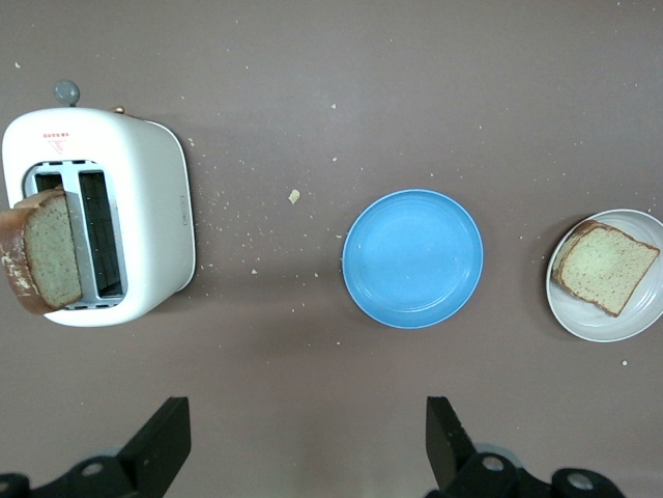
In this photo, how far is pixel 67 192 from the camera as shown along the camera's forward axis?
1.301 ft

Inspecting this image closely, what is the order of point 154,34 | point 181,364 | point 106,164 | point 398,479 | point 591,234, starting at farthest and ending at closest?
1. point 398,479
2. point 181,364
3. point 591,234
4. point 154,34
5. point 106,164

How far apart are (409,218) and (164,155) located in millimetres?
329

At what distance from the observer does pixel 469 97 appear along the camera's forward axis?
54.8 cm

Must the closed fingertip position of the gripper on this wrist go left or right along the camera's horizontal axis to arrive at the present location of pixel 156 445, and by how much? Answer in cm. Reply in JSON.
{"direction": "left", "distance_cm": 4.4}

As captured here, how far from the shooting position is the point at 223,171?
0.552 m

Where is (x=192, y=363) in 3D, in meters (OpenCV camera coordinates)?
(-0.214, 0.165, 0.601)

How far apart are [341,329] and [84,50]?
512 millimetres

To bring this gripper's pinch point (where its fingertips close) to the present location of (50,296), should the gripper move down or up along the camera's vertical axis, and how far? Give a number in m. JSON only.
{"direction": "up", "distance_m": 0.024}

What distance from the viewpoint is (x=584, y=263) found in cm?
56.1

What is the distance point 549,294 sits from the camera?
581mm

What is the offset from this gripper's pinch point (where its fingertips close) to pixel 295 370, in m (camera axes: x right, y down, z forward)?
(-0.049, 0.116, 0.445)

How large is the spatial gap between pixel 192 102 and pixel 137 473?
516 mm

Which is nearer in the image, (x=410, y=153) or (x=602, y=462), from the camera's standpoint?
(x=410, y=153)

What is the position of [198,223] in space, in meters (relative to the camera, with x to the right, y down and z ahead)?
(-0.192, -0.042, 0.563)

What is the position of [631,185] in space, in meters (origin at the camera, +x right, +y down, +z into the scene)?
(0.432, -0.100, 0.579)

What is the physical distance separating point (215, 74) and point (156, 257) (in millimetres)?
263

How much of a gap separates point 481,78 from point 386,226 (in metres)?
0.238

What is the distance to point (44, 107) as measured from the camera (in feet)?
1.731

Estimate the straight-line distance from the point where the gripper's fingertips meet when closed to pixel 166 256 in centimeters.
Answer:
34.8

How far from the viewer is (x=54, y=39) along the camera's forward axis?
514mm

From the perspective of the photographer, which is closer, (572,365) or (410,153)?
(410,153)

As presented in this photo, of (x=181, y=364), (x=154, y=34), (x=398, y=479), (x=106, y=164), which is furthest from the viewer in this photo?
(x=398, y=479)

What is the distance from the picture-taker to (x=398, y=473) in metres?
0.649

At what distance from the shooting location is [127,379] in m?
0.601

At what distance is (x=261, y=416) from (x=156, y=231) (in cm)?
34.3

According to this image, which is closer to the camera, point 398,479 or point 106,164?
point 106,164
